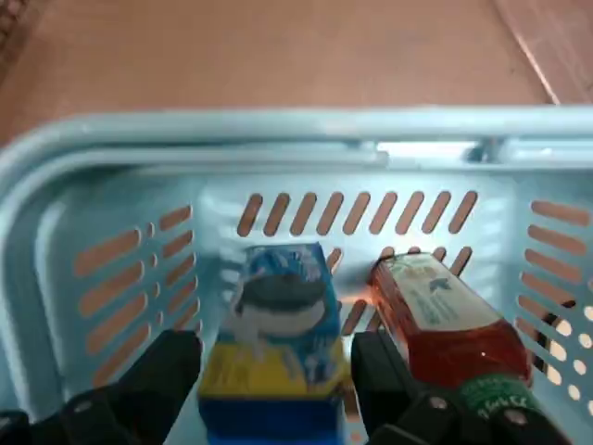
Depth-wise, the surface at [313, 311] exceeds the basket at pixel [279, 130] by 3.0 in.
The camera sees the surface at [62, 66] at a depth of 10.7 in.
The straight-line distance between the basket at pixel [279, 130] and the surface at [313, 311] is 4.2 in.
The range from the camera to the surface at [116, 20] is 10.4 in.
